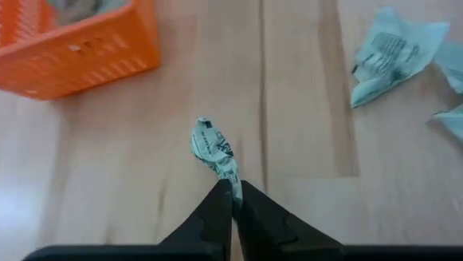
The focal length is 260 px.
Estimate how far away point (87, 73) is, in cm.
15.1
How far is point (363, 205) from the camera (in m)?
0.117
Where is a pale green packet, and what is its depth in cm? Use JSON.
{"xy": [402, 44], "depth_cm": 12.9}
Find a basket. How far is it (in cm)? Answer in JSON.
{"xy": [37, 60], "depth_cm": 12.9}
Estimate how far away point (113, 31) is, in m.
0.123
